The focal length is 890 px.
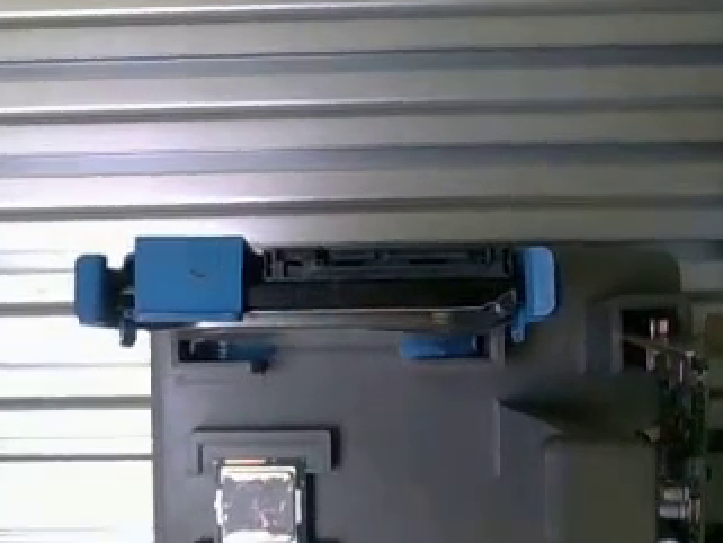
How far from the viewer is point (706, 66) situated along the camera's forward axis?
378 millimetres

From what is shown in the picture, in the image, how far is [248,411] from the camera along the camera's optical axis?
35.9cm

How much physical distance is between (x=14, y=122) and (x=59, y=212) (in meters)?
0.043

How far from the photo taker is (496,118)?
37.7 centimetres

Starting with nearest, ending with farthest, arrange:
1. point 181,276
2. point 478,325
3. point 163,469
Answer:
point 181,276, point 478,325, point 163,469

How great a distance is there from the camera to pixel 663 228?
1.224ft

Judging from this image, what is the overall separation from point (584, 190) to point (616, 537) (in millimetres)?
183

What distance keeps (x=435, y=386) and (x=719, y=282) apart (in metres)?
0.125

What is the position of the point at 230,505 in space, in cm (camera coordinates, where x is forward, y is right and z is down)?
(34.6, -5.2, 9.3)

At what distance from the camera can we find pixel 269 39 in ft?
1.245

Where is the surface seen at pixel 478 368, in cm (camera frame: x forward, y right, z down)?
(36.1, 4.7, 4.0)

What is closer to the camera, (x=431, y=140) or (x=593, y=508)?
(x=593, y=508)

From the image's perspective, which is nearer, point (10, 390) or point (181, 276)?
point (181, 276)

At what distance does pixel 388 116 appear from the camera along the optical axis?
377 millimetres

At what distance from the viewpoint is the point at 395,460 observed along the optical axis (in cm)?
35.9

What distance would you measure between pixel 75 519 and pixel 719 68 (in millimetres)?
325

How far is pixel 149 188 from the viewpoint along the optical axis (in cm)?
37.5

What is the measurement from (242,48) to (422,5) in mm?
76

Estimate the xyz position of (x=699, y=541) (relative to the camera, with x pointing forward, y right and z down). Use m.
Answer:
(0.284, 0.110, 0.088)

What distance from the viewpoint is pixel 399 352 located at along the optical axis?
0.361 metres

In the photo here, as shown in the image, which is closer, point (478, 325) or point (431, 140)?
point (478, 325)

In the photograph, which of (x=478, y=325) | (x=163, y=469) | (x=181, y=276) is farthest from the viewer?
(x=163, y=469)

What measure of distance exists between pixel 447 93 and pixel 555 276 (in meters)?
0.185
